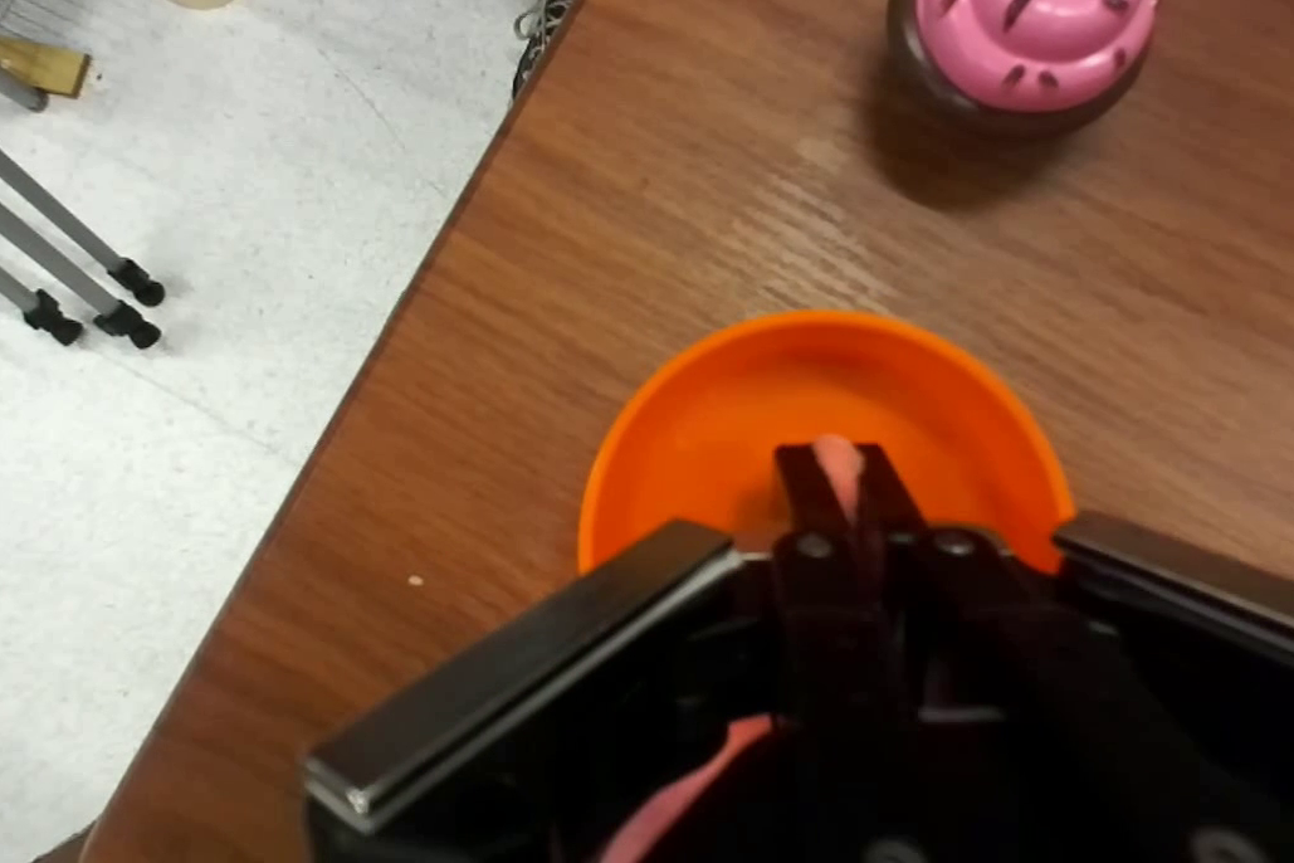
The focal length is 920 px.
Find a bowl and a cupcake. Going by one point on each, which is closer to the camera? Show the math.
Bowl: at (691, 391), depth ≈ 19.2 cm
Cupcake: at (1036, 32), depth ≈ 16.3 cm
Comparison: 16.3 < 19.2
Answer: cupcake
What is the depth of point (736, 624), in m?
0.119
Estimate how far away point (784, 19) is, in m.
0.213
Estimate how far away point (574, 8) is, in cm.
21.7
